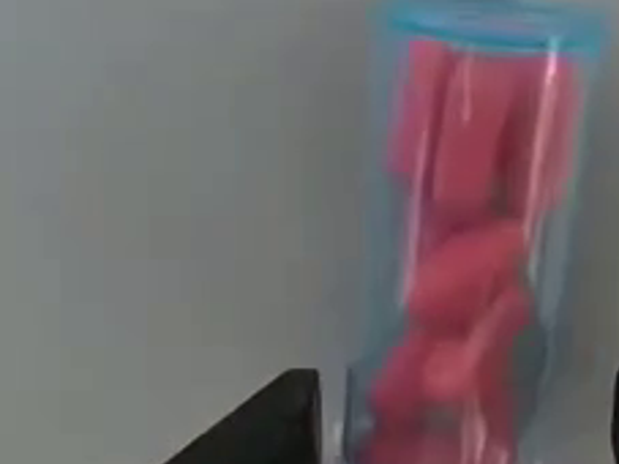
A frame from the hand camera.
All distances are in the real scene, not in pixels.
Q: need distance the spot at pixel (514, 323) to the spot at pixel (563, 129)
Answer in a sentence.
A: My estimate is 0.021 metres.
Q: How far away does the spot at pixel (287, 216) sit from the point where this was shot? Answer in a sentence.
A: The depth is 0.113 metres.
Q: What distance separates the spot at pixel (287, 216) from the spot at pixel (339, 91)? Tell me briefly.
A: Around 0.018 metres, point to point.
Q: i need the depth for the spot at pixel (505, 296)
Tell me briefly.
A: Estimated at 0.092 metres.
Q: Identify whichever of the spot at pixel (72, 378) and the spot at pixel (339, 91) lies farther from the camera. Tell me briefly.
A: The spot at pixel (72, 378), by depth.
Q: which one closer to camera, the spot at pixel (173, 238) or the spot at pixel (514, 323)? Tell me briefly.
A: The spot at pixel (514, 323), I think.
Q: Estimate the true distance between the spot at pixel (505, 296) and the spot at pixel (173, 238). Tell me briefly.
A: approx 0.046 metres
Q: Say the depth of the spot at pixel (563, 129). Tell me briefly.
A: Roughly 0.087 metres.
